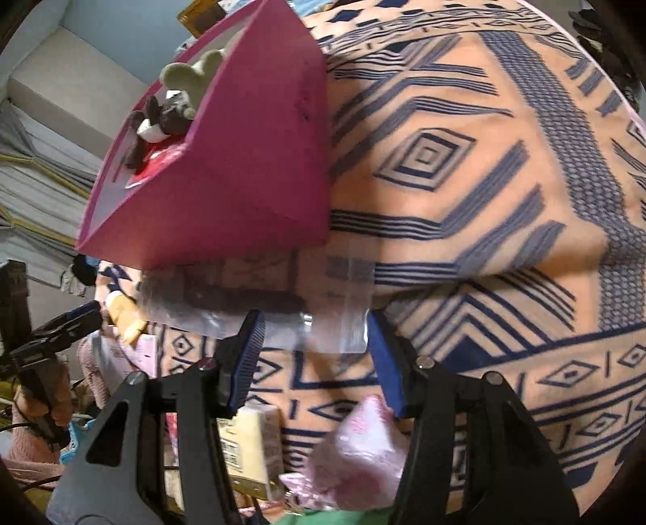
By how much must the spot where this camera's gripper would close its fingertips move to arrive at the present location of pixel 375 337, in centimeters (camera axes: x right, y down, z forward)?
(2.6, -0.1, -3.0)

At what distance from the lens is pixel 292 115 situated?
13.4cm

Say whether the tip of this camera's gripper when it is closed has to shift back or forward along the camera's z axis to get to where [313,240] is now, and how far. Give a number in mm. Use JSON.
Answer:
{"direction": "forward", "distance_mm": 21}

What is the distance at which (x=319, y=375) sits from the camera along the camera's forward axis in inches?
5.43

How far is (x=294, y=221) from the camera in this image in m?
0.12

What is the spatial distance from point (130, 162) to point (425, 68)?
37.8cm

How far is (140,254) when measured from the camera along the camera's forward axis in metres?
0.20

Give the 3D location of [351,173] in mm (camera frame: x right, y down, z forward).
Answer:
(26, -55, 162)

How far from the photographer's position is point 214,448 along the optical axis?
44 millimetres

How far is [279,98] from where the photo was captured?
0.12 metres

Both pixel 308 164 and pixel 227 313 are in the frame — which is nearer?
pixel 308 164

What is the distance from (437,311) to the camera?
11.6 centimetres

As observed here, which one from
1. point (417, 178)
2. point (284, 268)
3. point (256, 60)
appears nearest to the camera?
point (256, 60)

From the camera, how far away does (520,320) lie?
0.09 meters

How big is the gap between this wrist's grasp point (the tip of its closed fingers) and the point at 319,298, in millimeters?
23

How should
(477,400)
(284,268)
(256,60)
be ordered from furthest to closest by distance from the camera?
(284,268) → (256,60) → (477,400)

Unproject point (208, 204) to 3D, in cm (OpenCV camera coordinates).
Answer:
(-4.8, -2.2, 10.5)

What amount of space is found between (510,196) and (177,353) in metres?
0.30

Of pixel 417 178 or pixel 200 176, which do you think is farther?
pixel 417 178

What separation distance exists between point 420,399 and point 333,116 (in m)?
0.20

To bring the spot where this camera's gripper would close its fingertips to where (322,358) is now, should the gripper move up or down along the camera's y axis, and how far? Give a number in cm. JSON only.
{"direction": "down", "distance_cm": 2.6}

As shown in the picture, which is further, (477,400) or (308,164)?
(308,164)

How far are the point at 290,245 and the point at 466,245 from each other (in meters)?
0.11

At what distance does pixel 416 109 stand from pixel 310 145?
8.5 cm

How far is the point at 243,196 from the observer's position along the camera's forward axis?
9.8cm

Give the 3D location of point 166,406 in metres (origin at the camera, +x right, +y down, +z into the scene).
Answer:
(-0.049, 0.051, 0.060)

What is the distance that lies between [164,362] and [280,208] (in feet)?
0.74
